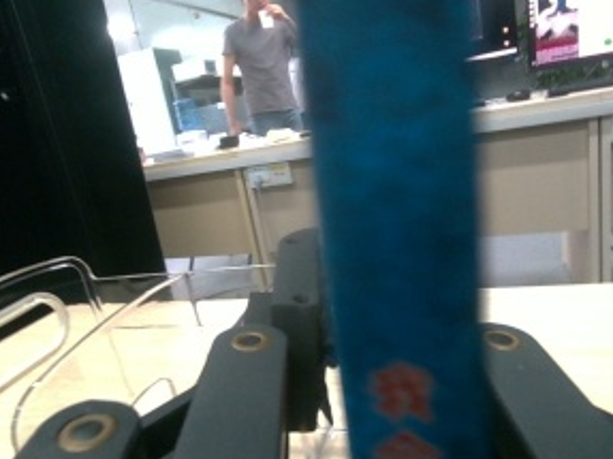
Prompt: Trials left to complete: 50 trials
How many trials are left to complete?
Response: 50 trials

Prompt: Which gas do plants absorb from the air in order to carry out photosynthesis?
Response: Plants absorb carbon dioxide from the air for photosynthesis.

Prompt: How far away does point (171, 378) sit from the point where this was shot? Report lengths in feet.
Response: 0.9 ft

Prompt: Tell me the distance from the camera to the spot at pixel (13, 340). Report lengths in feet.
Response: 1.9 ft

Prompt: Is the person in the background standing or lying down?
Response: The person in the background is standing.

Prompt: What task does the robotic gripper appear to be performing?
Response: The gripper appears to be holding or handling a blue object with reddish markings above a table.

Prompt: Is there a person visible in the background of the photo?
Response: Yes, a person is visible in the background.

